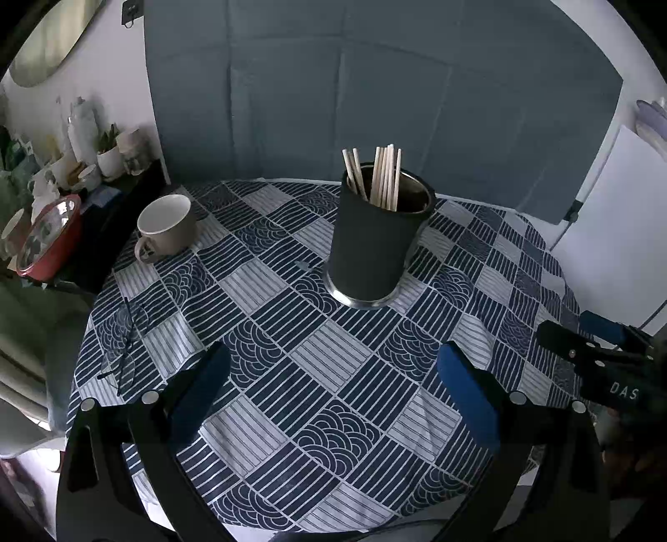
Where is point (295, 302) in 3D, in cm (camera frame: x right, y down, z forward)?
(-5.1, 4.2, 35.2)

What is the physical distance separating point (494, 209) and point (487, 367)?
46.2 cm

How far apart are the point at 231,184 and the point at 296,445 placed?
0.511 meters

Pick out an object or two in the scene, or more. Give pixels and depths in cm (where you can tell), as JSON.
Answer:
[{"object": "dark cylindrical holder", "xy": [373, 246], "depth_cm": 27.4}, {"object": "blue patterned tablecloth", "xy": [325, 355], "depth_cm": 30.7}, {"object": "beige mug", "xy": [165, 227]}, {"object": "red bowl", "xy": [48, 240]}]

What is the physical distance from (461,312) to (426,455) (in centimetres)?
22.7

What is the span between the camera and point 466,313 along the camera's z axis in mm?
368

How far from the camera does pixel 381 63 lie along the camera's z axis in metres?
0.335

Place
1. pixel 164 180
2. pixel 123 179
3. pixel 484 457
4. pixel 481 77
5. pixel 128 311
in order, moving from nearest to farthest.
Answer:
pixel 484 457 < pixel 128 311 < pixel 481 77 < pixel 123 179 < pixel 164 180

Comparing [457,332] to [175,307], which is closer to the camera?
[175,307]

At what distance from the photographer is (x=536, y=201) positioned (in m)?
0.562

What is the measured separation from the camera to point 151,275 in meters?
0.343

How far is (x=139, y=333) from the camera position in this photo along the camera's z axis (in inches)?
10.97

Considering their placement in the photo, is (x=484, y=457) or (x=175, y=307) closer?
(x=484, y=457)

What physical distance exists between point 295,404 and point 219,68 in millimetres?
553

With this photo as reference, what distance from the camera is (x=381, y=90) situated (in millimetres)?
379

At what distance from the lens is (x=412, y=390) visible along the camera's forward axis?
0.286m

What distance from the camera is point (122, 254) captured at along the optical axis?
0.357 meters

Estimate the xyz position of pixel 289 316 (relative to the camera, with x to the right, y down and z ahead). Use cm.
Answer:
(-5.7, 6.0, 33.6)
